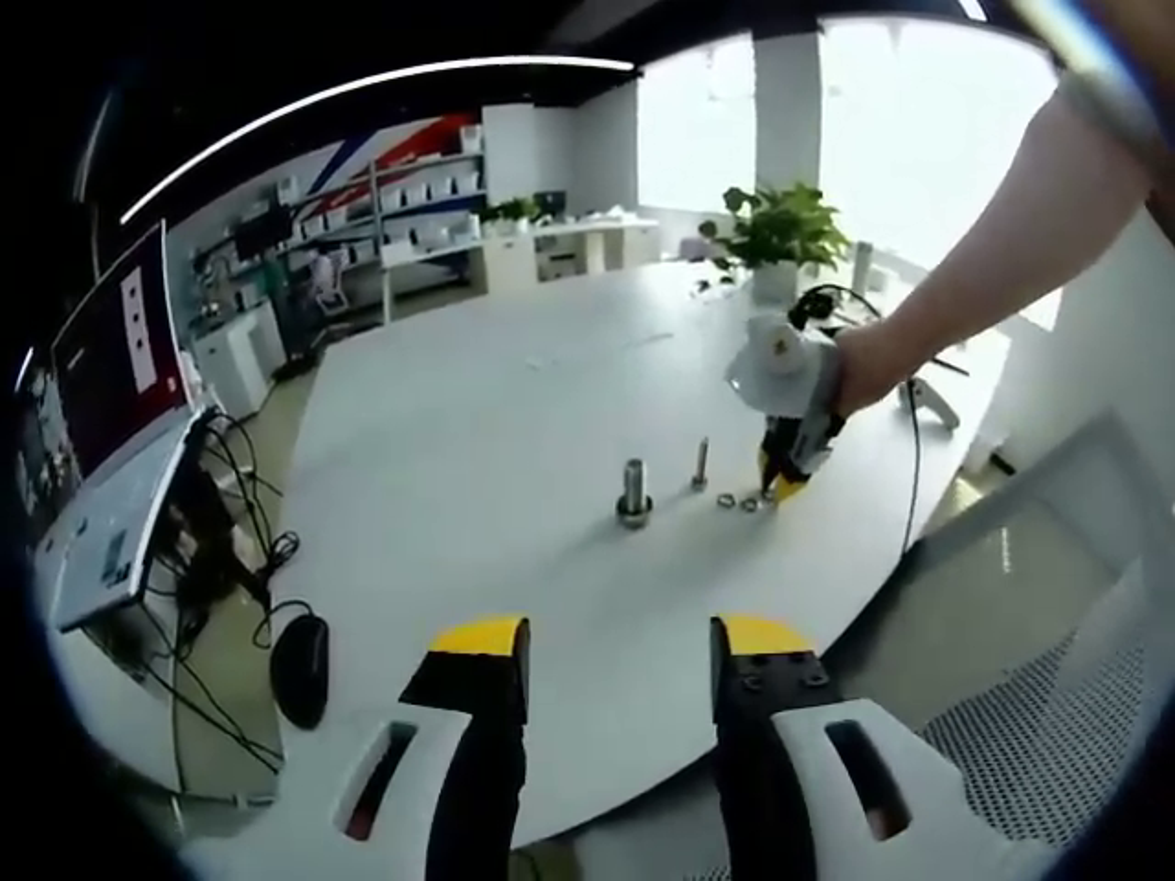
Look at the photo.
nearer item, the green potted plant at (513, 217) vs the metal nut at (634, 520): The metal nut.
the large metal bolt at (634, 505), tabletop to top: 6.7 cm.
